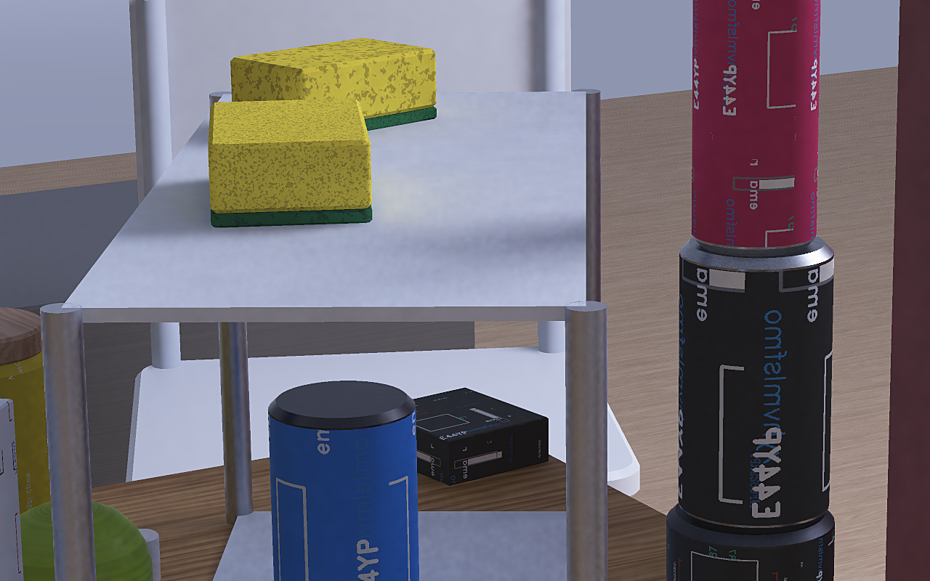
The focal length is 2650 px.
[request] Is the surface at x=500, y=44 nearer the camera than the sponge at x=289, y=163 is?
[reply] no
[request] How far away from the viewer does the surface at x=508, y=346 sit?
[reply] 4.37 m
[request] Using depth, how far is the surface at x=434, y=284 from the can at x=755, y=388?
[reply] 0.17 m
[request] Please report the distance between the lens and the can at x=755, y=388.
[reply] 1.12 m
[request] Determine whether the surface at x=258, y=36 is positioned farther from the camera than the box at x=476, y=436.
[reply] yes
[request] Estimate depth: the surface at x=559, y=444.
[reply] 2.33 m
